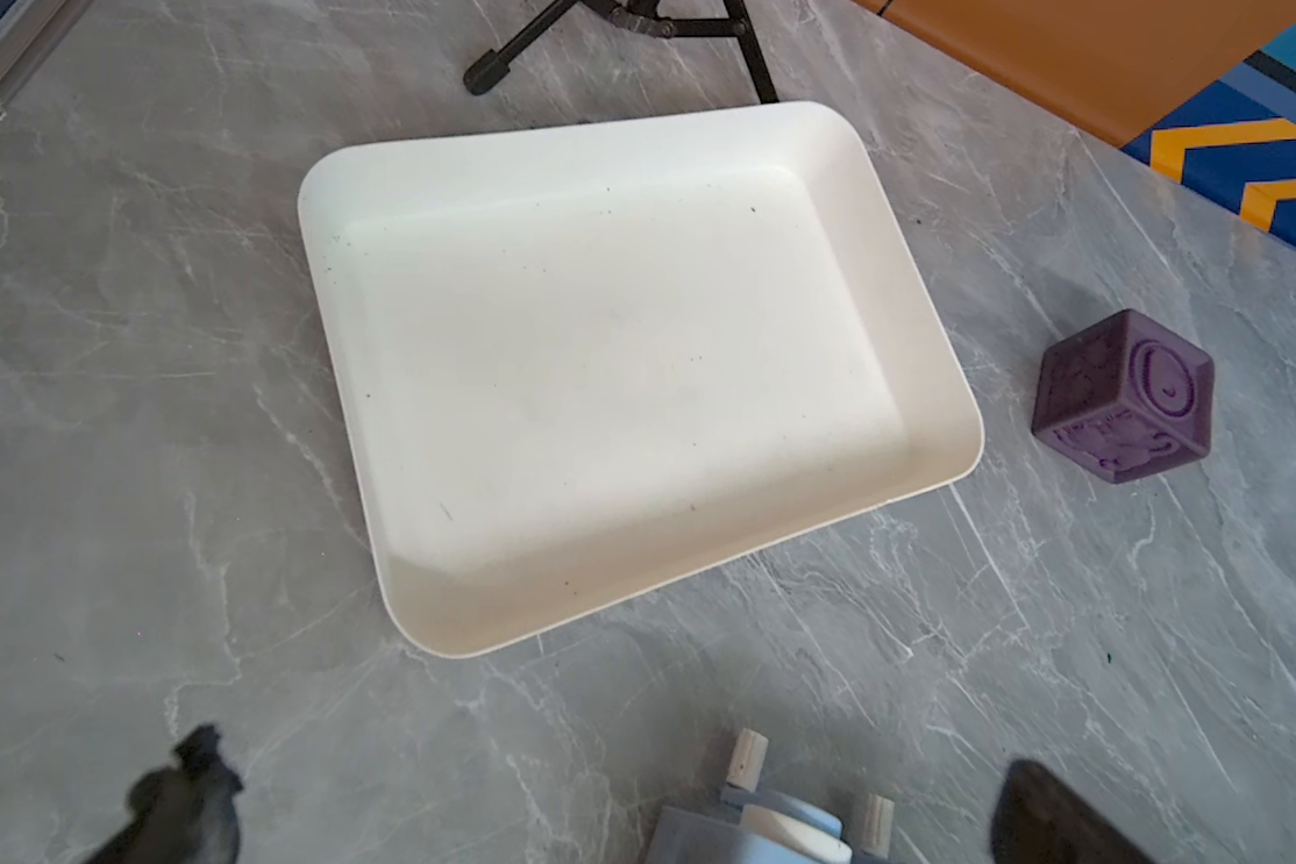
Compared with the right side of the image, does the left side show less or more of the dark purple block @ column 1124, row 395?
Less.
Could the robot's hand more easily wrap fully around the dark purple block @ column 1124, row 395 than around the white tray @ column 650, row 371?
Yes.
When grasped by the same hand, would the dark purple block @ column 1124, row 395 stick out less far from the fingers than the white tray @ column 650, row 371?
Yes.
